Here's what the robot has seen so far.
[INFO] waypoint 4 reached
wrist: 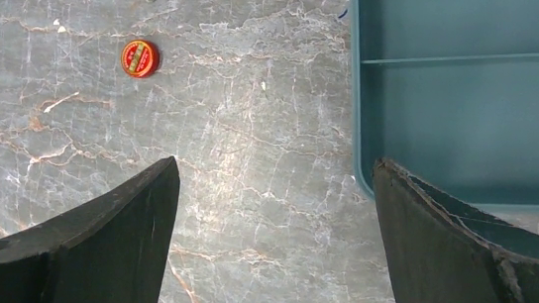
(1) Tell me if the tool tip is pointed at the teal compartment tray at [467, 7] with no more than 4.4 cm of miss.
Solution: no
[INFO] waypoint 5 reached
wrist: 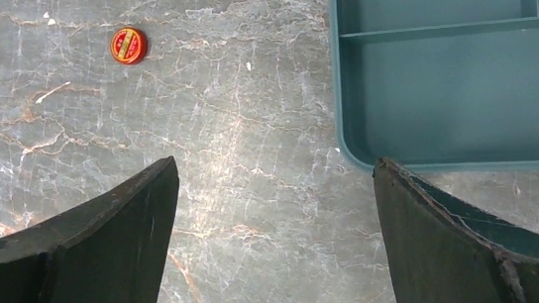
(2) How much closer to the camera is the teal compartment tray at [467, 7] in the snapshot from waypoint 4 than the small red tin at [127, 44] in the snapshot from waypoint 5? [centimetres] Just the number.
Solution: 5.8
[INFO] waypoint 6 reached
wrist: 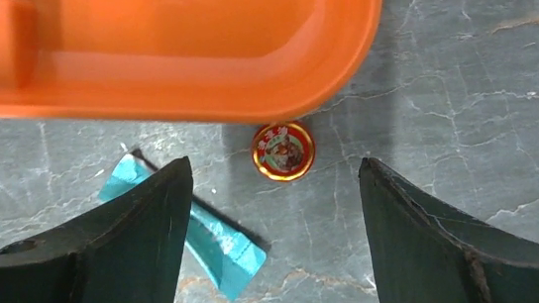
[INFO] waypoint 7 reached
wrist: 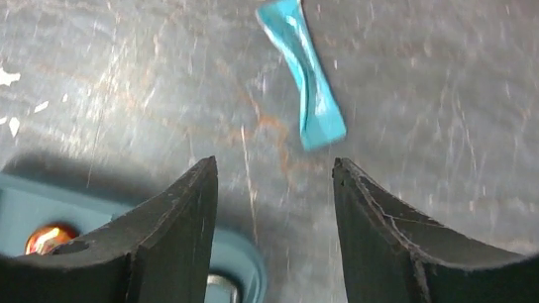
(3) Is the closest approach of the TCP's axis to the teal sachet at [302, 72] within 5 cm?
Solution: yes
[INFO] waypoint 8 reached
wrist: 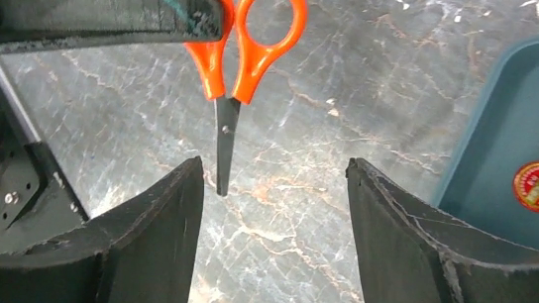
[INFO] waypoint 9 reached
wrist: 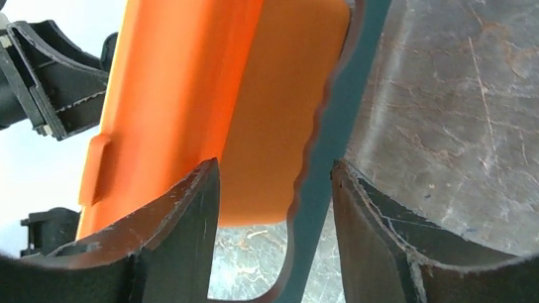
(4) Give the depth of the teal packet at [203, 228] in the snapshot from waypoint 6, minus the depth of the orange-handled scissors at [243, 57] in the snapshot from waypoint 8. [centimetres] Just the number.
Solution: 2.7
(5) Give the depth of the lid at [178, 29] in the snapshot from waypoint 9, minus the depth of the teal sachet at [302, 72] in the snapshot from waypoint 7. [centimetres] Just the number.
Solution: -5.4
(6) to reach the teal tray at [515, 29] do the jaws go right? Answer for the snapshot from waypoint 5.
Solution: yes
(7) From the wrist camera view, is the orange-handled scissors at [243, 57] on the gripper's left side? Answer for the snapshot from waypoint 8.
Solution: yes
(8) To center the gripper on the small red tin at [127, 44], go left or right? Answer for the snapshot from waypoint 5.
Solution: left
